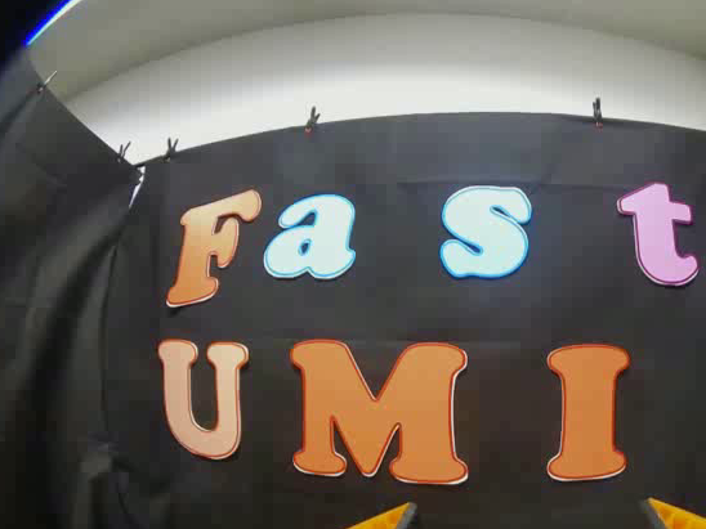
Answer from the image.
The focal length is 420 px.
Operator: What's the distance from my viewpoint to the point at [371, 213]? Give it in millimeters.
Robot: 1037 millimeters
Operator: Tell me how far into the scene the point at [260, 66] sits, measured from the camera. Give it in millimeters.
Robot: 1805 millimeters
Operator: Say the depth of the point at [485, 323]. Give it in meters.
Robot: 0.824 meters
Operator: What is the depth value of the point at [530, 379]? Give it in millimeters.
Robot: 743 millimeters
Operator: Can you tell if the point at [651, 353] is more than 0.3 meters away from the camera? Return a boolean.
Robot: True
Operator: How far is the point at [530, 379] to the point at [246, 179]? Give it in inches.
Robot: 39.7 inches
